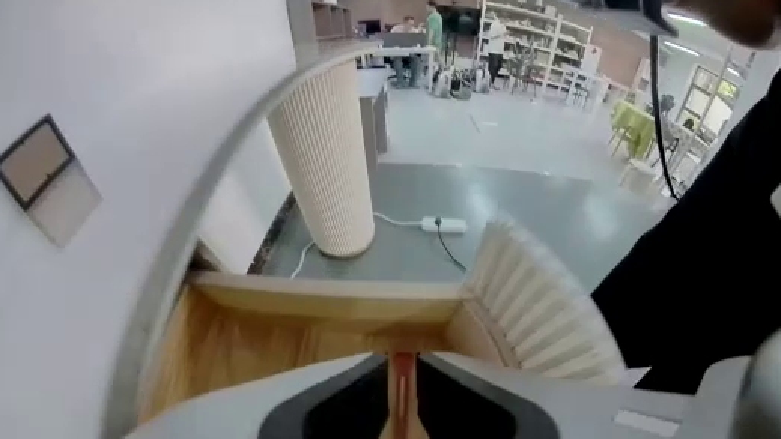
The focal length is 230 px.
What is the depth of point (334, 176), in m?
0.675
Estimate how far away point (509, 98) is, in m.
3.396
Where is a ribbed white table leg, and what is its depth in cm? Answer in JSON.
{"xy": [316, 127], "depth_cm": 54.5}
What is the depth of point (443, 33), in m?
3.952
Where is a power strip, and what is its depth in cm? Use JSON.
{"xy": [429, 223], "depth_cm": 108.0}
